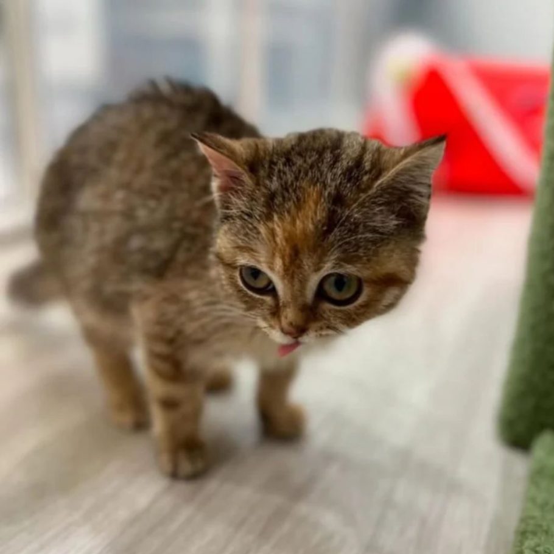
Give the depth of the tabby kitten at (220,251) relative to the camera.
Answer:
~41.9 centimetres
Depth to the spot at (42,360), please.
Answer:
~55.6 centimetres
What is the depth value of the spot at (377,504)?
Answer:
~45.7 centimetres
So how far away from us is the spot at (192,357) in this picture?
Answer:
~45.7 centimetres
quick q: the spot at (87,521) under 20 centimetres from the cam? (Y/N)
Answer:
N
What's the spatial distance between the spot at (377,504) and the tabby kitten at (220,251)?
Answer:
~13.0 centimetres
